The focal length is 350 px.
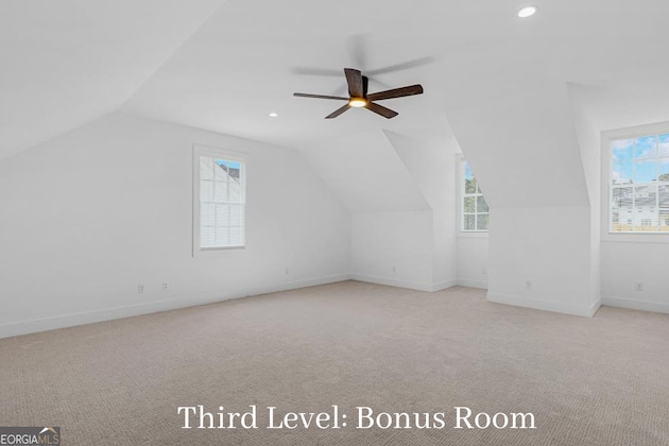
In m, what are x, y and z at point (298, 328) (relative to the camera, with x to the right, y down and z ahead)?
(-0.42, 1.24, 4.13)

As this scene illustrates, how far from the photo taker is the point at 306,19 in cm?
244

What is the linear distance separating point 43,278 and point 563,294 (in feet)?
21.3

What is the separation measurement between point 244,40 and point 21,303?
370 centimetres

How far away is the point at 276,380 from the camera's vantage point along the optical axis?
9.03ft

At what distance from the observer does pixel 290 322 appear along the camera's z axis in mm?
4389

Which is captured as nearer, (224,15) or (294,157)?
(224,15)

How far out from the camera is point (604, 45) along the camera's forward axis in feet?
9.10

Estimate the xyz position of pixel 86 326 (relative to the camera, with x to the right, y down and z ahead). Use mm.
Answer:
(-2922, 1221, 4124)

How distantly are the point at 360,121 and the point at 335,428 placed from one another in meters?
3.90

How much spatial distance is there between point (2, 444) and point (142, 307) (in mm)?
2755

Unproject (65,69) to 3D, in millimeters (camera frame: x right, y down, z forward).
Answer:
(-1650, -940, 2143)

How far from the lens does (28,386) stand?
2.64m

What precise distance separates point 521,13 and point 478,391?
266 centimetres

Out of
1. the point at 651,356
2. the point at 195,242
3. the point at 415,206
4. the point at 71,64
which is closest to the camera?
the point at 71,64

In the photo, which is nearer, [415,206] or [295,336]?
[295,336]

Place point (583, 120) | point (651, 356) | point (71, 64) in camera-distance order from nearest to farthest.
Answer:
point (71, 64) → point (651, 356) → point (583, 120)

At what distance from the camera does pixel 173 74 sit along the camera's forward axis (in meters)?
3.33

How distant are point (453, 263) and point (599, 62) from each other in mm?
4447

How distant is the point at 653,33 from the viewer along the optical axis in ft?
8.50

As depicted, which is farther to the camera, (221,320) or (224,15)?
(221,320)

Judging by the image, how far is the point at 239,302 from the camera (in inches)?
214

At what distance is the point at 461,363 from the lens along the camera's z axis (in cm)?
309
